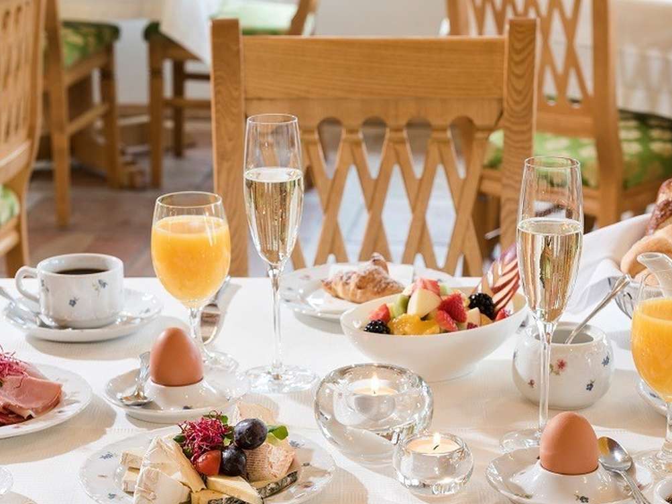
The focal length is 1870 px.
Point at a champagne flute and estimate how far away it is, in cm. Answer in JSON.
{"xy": [547, 261], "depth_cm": 147.9}
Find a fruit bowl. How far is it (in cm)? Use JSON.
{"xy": [431, 346], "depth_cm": 163.0}
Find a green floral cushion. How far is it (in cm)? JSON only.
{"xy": [641, 148], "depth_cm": 325.9}
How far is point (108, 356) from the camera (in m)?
1.74
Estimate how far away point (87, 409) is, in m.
1.60
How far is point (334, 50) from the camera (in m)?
2.17
